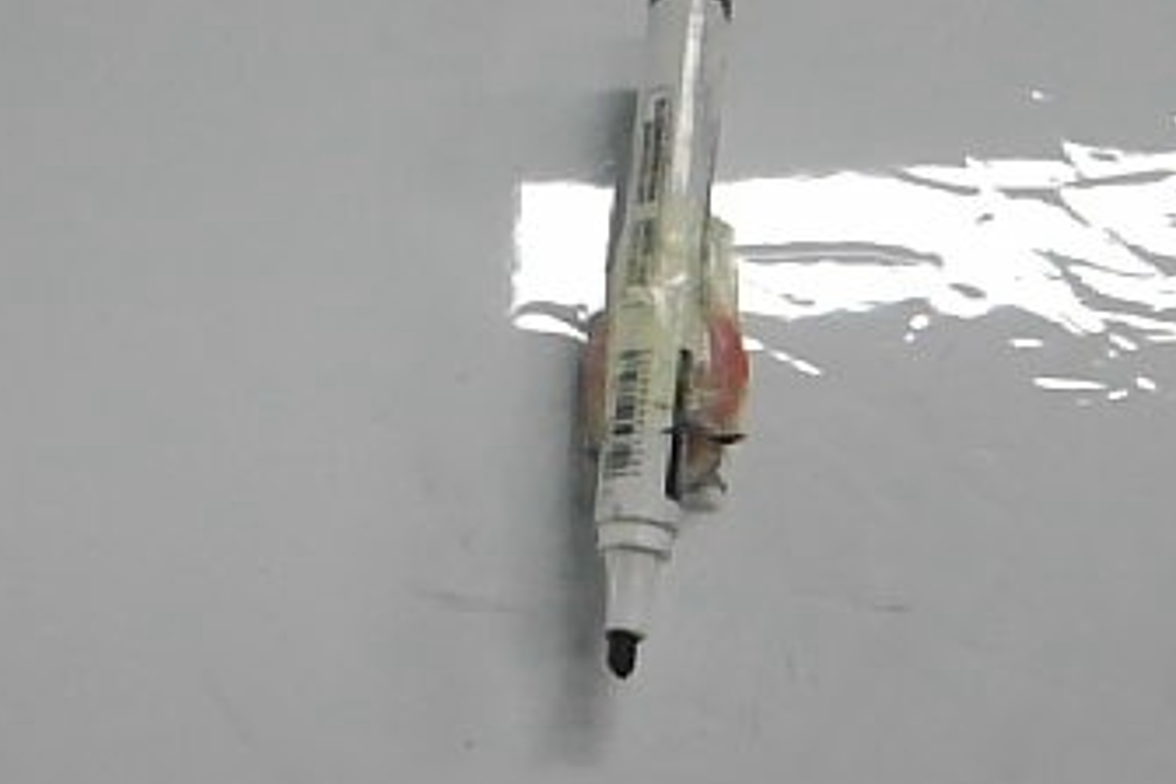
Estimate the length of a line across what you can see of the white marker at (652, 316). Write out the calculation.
Real size ≈ 1.7 cm
Edge pixels: (605, 312), (700, 320)
Size in pixels = √((700 - 605)² + (320 - 312)²) = 95 px
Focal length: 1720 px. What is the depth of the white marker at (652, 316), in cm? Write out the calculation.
Distance = focal length · real size / size in pixels = 1720 · 1.7 / 95 = 30.8 cm
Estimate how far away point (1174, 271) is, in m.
0.33
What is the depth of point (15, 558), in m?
0.32
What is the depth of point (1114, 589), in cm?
31.2
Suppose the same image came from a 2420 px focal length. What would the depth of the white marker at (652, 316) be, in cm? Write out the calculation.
Distance = focal length · real size / size in pixels = 2420 · 1.7 / 95 = 43.3 cm
